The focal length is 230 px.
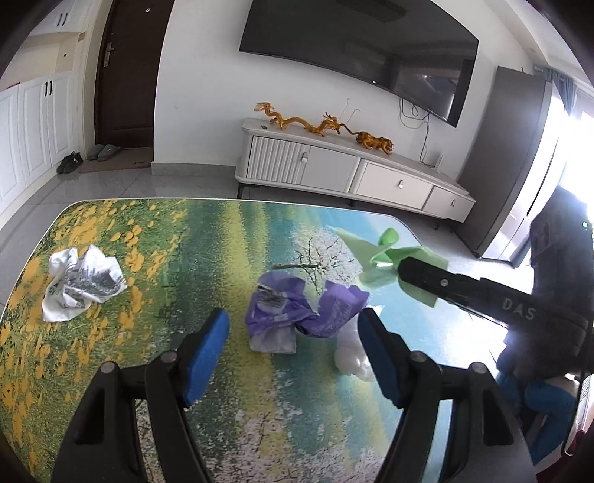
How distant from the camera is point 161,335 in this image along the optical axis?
0.478 feet

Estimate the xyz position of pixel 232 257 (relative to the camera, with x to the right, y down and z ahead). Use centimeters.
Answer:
(-6.2, 0.7, 22.7)

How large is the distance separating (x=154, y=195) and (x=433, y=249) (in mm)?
1764

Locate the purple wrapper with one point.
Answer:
(297, 310)

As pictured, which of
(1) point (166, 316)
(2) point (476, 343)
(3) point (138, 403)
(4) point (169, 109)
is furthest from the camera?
(4) point (169, 109)

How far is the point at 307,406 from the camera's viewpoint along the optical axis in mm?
132

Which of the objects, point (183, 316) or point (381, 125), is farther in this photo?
point (381, 125)

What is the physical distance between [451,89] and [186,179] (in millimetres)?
1931

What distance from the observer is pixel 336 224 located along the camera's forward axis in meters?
0.316

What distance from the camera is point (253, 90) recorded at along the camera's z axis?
1.028 m

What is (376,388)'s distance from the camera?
0.491 feet

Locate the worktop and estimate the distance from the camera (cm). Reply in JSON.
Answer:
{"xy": [208, 245], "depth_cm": 23.2}

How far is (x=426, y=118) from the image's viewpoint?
4.061 feet

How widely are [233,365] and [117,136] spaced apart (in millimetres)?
2368

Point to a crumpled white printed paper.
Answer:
(82,284)

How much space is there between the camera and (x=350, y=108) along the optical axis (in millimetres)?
1164

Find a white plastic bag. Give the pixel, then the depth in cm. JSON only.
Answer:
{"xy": [351, 353], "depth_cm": 14.6}

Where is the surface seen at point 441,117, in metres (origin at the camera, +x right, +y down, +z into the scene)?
(1.054, -0.950, 1.170)

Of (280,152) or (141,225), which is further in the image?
(280,152)

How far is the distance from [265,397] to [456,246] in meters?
1.876

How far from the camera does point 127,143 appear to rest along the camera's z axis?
1.525 meters
